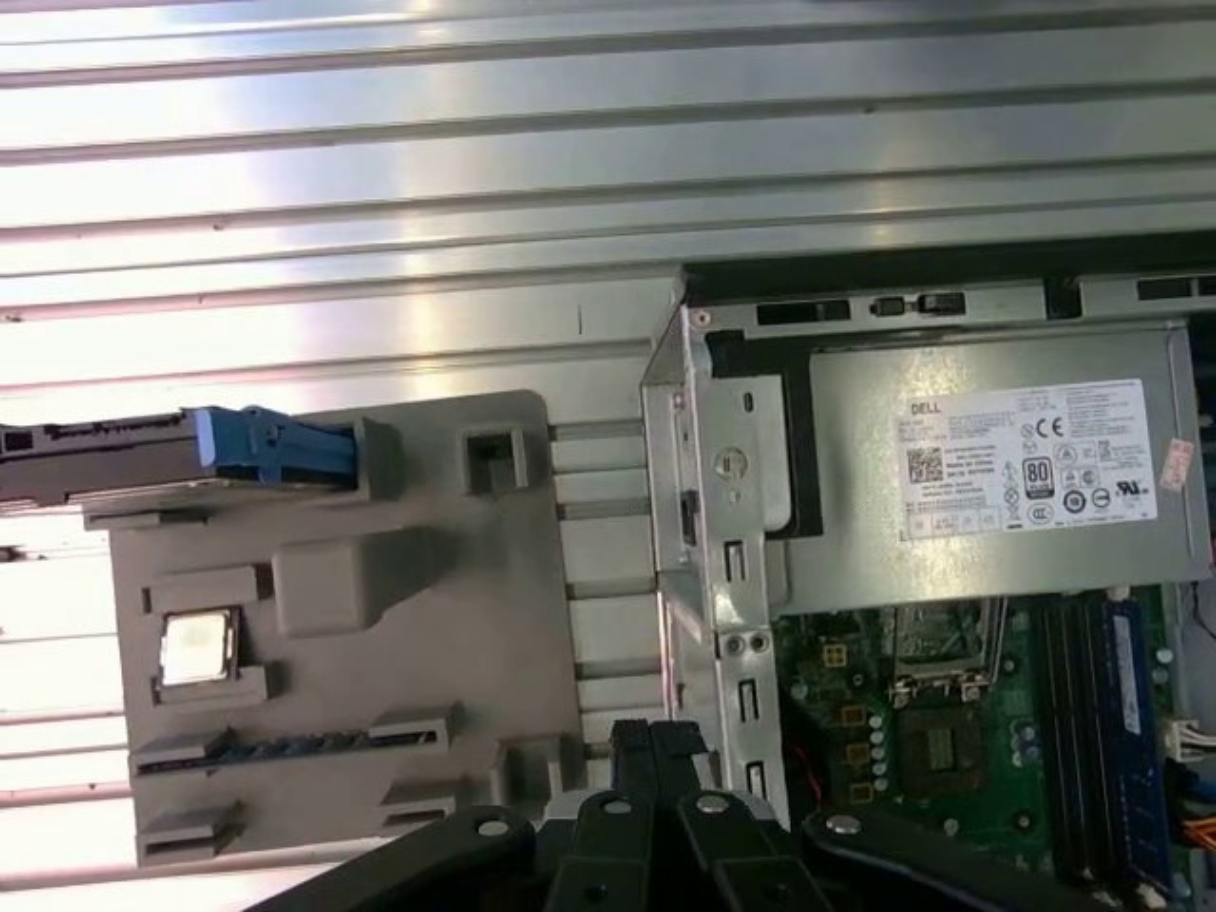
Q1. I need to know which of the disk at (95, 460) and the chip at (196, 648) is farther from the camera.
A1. The chip

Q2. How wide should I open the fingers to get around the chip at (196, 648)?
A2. 0.035 m

